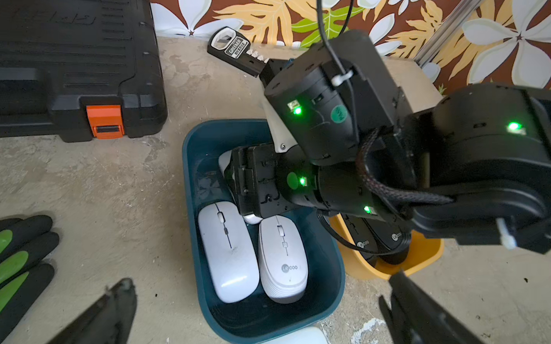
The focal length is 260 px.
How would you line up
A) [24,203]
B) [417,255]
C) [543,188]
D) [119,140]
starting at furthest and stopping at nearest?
1. [417,255]
2. [119,140]
3. [24,203]
4. [543,188]

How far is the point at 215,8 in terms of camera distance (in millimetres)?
513

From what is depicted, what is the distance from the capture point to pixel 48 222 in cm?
27.8

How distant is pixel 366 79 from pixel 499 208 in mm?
83

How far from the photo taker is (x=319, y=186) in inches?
8.23

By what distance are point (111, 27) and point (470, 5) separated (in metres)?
0.880

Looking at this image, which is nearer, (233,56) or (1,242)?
(1,242)

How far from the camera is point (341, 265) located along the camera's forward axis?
0.309 m

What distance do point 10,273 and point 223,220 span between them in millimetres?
204

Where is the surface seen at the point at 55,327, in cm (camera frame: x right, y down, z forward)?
(-21.0, 13.8, 25.5)

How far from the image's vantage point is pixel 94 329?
0.075 m

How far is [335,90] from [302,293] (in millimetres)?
257

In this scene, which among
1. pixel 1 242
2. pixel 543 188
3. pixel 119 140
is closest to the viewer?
pixel 543 188

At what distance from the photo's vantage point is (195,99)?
0.439 metres

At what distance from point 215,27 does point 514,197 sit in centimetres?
58.1

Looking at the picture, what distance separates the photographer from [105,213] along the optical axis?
0.312 meters

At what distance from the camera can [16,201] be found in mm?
287

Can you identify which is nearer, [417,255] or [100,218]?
[100,218]

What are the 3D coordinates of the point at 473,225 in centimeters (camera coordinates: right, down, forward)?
(9.8, 2.4, 13.5)

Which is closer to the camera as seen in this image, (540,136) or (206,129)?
(540,136)

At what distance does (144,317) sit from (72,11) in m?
0.393

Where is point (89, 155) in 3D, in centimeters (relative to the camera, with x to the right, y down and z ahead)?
(-24.8, -2.2, 33.6)

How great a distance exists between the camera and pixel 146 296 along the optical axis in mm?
290
